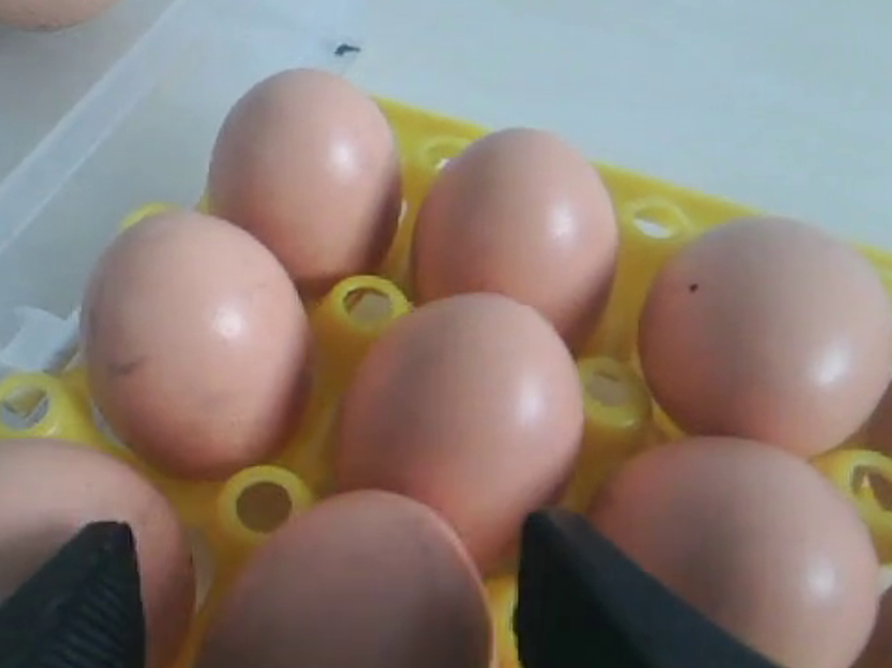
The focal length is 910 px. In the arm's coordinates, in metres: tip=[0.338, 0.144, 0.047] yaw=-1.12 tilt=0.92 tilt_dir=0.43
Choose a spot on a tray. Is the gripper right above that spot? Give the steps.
Tray: pixel (263, 504)
Going straight down, the gripper lands at: (327, 586)
Gap right in the picture: about -0.010 m
Gap up in the picture: about 0.021 m
Picture right, in the arm's axes = (cos(yaw), sin(yaw)) = (cos(-1.12), sin(-1.12)) = (0.436, -0.900)
Picture up, in the arm's axes = (-sin(yaw), cos(yaw)) = (0.900, 0.436)
Move = gap right * picture right + gap up * picture up = -0.010 * (0.436, -0.900) + 0.021 * (0.900, 0.436) = (0.015, 0.018) m
New position = tip + move = (0.338, 0.144) + (0.015, 0.018) = (0.353, 0.162) m
Length of the move = sqrt(0.015^2 + 0.018^2) = 0.023 m
Lined up (within 0.02 m)? 0.023 >= 0.02, so no
